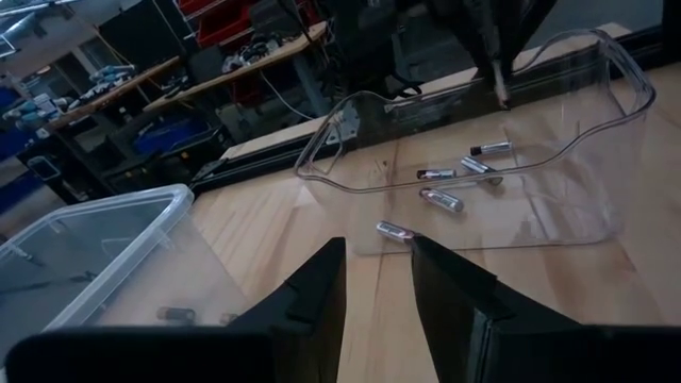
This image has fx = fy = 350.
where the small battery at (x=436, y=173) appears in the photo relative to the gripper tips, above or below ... above
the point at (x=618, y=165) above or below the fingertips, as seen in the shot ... above
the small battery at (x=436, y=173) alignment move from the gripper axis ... right: 10cm / down: 6cm
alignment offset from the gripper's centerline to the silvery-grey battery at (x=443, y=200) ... right: 9cm / down: 7cm
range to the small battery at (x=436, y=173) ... 40cm
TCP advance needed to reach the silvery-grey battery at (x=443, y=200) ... 24cm
